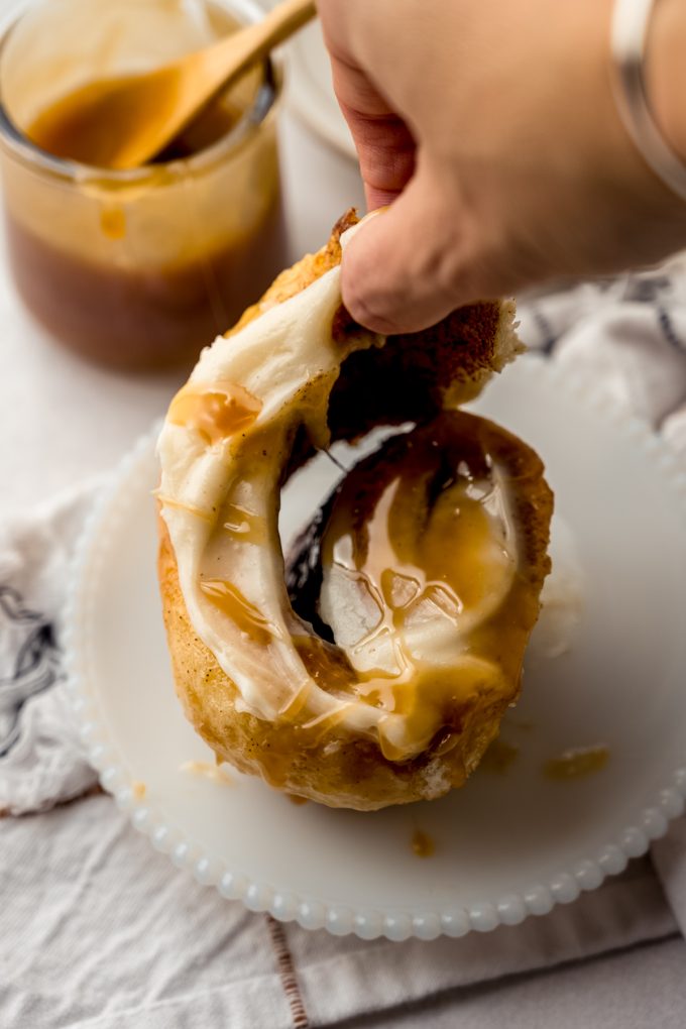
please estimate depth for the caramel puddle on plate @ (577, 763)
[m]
Roughly 0.440 metres.

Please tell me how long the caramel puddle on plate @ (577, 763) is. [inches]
Estimated 0.6 inches.

